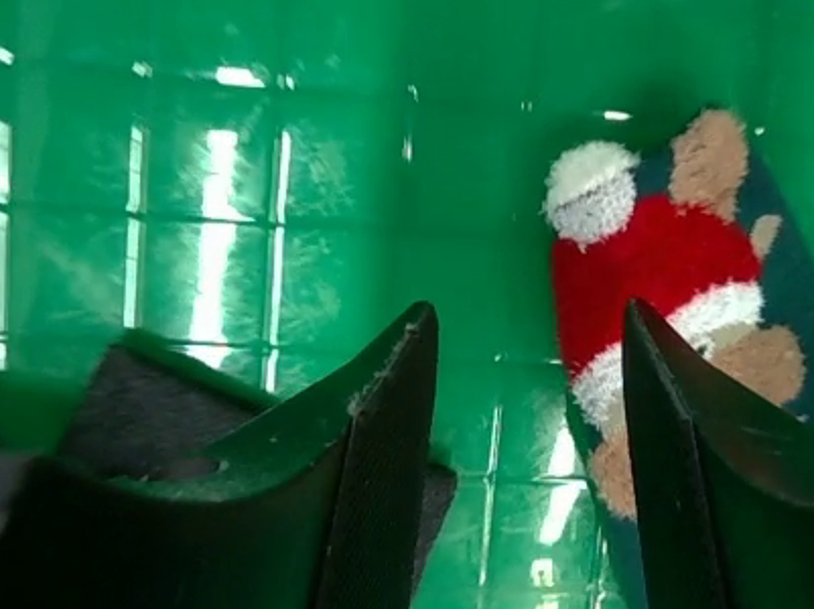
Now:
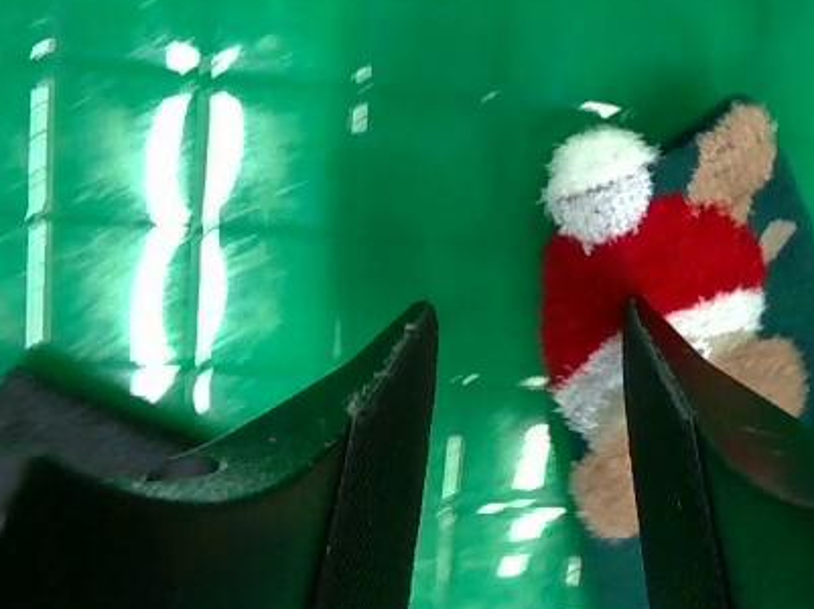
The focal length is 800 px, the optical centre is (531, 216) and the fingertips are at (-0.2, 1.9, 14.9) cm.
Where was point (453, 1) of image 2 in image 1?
[490, 23]
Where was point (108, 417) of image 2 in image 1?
[192, 389]
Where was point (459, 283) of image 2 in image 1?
[494, 273]
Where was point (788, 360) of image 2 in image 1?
[787, 346]
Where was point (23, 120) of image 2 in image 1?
[124, 130]
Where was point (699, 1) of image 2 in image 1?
[709, 18]
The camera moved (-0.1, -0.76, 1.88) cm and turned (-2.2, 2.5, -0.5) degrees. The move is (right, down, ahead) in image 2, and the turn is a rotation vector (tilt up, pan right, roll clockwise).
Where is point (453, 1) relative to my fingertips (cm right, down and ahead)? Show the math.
Match in image 1: (490, 23)
Lens distortion: small
Corrected for the turn = (490, 23) rotated by (2.2, -2.5, 0.5) degrees = (456, -11)
Parallax in y = -11 - 1 = -12 px
Pixels from centre = -11 - 216 = -227 px
Depth = (focal length * move down - pixels from centre * move ahead) / parallax = (800 * (-0.76) - (-227) * 1.88) / (-12) = (-608 - (-426.76)) / (-12) = -181.24 / (-12) = 15.1 cm
Right of the camera = (x - centre x) * depth / focal length = (453 - 531) * 15.1 / 800 = -1.5 cm
Down from the camera = (y - centre y) * depth / focal length = (1 - 216) * 15.1 / 800 = -4.1 cm
Offset = (right, down, depth) - fingertips = (-1.5, -4.1, 15.1) - (-0.2, 1.9, 14.9) = (-1.3, -6.0, 0.2) cm
Would closing now pinch that exact spot? no
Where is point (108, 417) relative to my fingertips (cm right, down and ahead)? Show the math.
Match in image 1: (192, 389)
Lens distortion: small
Corrected for the turn = (192, 389) rotated by (2.2, -2.5, 0.5) degrees = (151, 357)
Parallax in y = 357 - 417 = -60 px
Pixels from centre = 357 - 216 = 141 px
Depth = (focal length * move down - pixels from centre * move ahead) / parallax = (800 * (-0.76) - 141 * 1.88) / (-60) = (-608 - 265.08) / (-60) = -873.08 / (-60) = 14.6 cm
Right of the camera = (x - centre x) * depth / focal length = (108 - 531) * 14.6 / 800 = -7.7 cm
Down from the camera = (y - centre y) * depth / focal length = (417 - 216) * 14.6 / 800 = 3.7 cm
Offset = (right, down, depth) - fingertips = (-7.7, 3.7, 14.6) - (-0.2, 1.9, 14.9) = (-7.5, 1.8, -0.3) cm
Would closing now pinch that exact spot? no
